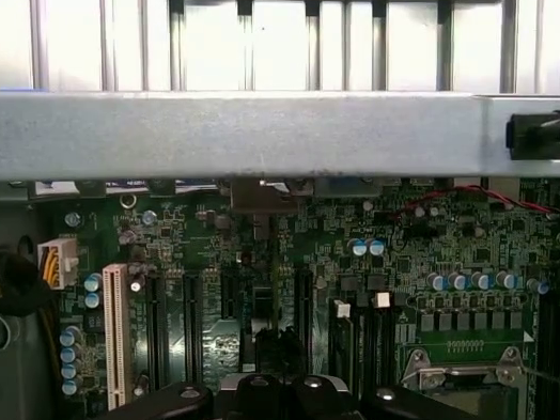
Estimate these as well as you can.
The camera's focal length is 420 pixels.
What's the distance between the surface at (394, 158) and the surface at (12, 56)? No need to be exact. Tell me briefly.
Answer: Close to 239mm.
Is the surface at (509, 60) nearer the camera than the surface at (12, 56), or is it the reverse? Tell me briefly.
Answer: The surface at (12, 56) is in front.
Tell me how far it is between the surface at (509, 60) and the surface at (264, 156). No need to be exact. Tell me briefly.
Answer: It comes to 245mm.
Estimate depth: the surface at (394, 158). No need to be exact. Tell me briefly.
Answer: 84mm.
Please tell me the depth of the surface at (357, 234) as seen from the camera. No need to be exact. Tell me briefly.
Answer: About 239mm.
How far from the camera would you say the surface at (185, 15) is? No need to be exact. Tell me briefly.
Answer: Its depth is about 241mm.
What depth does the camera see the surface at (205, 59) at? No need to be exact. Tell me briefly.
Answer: 243mm or so.
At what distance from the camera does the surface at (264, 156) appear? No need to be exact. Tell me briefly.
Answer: Approximately 81mm.
